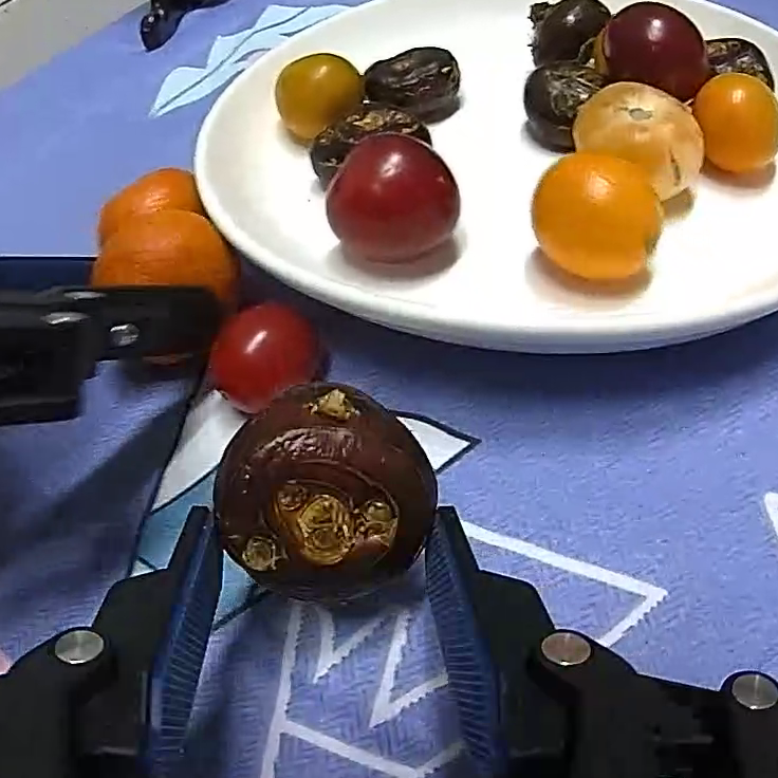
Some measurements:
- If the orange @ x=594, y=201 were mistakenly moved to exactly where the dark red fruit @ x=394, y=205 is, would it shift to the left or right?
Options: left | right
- left
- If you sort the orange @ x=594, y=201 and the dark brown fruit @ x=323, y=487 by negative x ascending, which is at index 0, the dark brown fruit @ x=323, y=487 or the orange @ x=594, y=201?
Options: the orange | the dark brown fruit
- the orange
